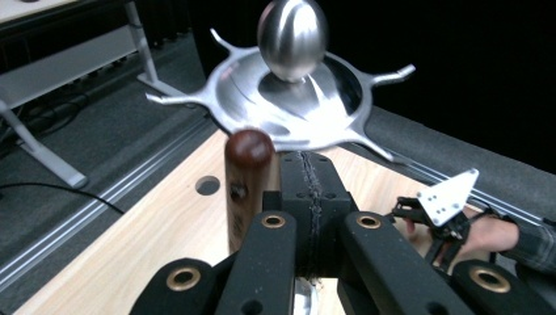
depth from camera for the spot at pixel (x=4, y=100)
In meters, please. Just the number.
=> 1.31
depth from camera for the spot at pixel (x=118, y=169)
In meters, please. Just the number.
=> 1.42
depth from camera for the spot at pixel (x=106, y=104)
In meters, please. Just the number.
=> 1.73
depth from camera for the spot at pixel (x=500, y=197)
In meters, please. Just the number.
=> 1.34
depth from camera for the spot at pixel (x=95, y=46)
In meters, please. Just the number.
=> 1.52
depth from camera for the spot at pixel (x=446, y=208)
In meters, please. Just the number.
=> 0.39
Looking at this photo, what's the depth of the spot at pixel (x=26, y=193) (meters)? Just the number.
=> 1.32
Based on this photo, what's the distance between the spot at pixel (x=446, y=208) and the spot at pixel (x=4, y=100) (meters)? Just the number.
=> 1.80
